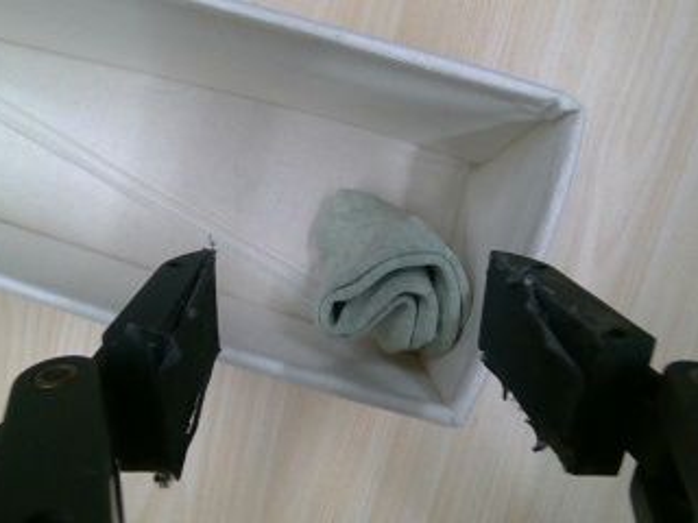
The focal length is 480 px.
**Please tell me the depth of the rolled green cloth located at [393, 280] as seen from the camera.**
about 6.0 inches

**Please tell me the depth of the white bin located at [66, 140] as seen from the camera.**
about 9.3 inches

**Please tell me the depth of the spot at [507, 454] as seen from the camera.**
about 9.5 inches

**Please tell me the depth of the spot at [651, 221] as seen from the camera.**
about 9.4 inches

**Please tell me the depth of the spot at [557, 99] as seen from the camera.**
about 5.5 inches

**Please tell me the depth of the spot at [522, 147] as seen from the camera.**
about 6.9 inches

